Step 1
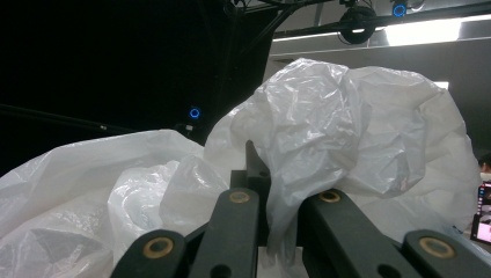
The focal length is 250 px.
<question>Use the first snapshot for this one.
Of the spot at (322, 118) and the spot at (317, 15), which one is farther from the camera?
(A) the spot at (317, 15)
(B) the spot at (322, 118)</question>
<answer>(A) the spot at (317, 15)</answer>
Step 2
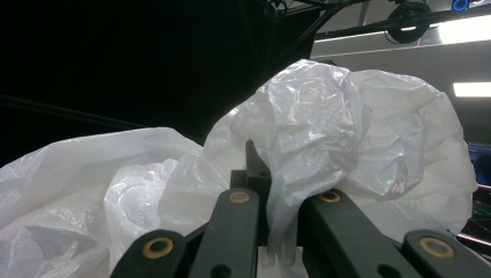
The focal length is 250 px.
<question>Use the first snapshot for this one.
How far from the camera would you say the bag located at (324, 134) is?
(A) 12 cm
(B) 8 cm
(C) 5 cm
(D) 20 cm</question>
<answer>(B) 8 cm</answer>
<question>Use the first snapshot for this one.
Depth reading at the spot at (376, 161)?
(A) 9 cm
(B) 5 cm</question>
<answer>(A) 9 cm</answer>
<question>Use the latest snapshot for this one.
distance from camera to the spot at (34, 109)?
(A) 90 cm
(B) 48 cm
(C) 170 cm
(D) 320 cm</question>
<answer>(A) 90 cm</answer>
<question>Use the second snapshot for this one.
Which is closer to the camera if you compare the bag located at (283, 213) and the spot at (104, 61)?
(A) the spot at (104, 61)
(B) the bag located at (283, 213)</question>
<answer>(B) the bag located at (283, 213)</answer>
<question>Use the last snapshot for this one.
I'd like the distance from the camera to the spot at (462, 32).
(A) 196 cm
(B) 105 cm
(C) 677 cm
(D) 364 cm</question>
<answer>(A) 196 cm</answer>
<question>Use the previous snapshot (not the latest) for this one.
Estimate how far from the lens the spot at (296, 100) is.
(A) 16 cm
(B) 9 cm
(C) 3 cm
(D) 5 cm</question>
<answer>(B) 9 cm</answer>
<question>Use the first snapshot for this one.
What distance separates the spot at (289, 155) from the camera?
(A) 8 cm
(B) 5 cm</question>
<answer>(A) 8 cm</answer>
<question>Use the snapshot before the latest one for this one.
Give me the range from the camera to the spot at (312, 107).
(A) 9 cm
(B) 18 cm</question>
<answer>(A) 9 cm</answer>
